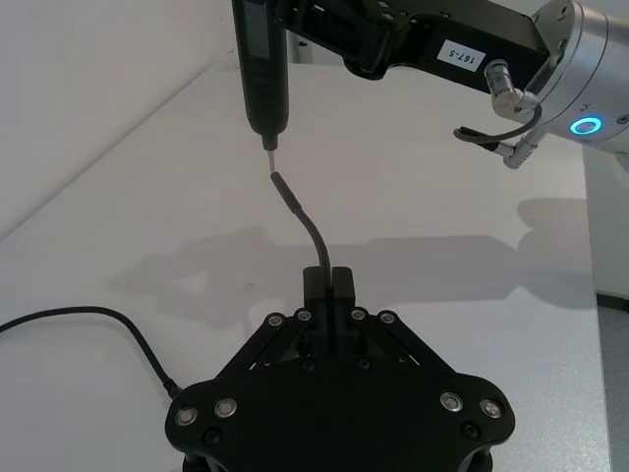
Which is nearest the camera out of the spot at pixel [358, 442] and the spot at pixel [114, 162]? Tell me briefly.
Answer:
Going with the spot at pixel [358, 442].
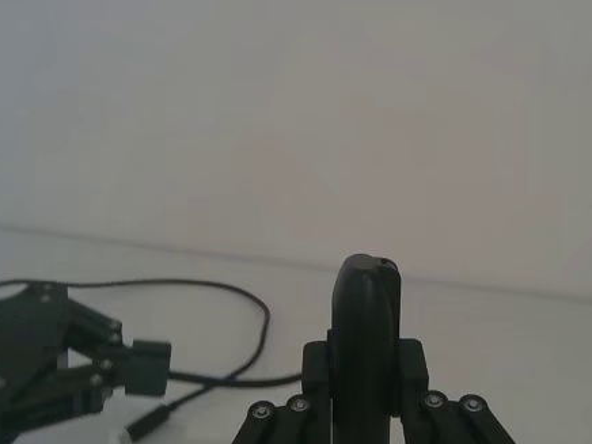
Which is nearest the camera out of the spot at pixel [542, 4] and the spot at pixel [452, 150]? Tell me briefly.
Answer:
Going with the spot at pixel [542, 4].
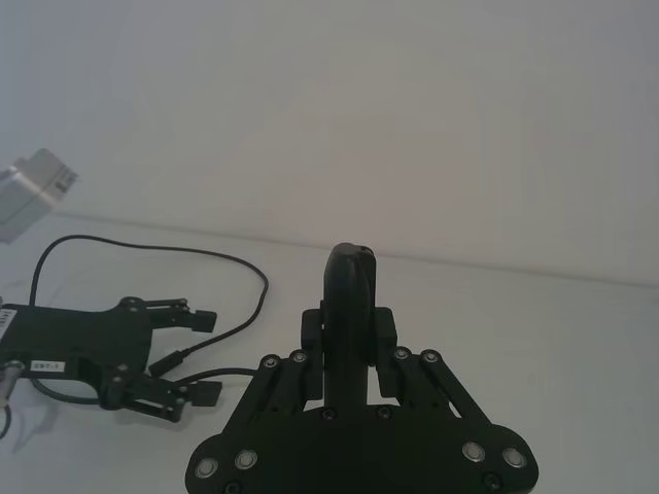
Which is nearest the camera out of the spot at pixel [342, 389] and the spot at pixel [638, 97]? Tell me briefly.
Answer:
Going with the spot at pixel [342, 389].
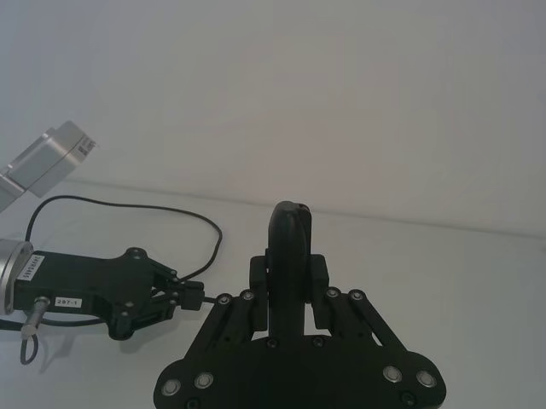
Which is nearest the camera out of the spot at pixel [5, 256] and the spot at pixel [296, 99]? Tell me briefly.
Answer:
Going with the spot at pixel [5, 256].
